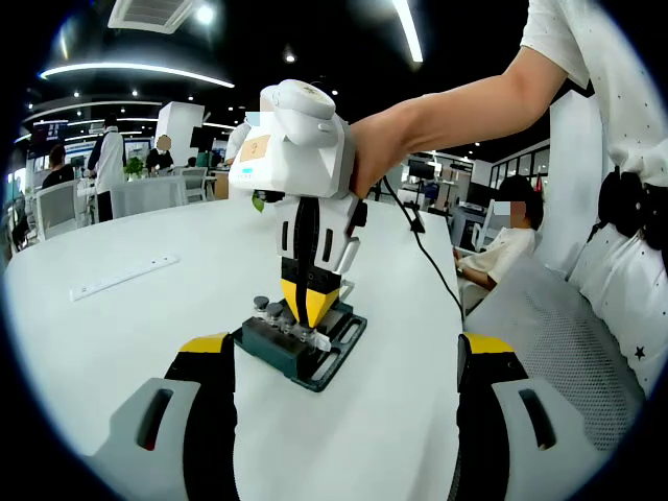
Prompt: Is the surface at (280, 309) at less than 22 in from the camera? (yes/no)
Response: Yes

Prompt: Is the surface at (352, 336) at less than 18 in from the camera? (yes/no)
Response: Yes

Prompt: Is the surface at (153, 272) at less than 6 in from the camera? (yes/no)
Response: No

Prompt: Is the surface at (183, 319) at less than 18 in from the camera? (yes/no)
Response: Yes

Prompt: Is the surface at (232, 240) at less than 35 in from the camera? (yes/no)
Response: Yes

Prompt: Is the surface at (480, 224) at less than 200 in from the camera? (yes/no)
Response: Yes

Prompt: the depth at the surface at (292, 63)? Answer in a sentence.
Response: The z-distance from the camera to the surface at (292, 63) is 116.9 in.

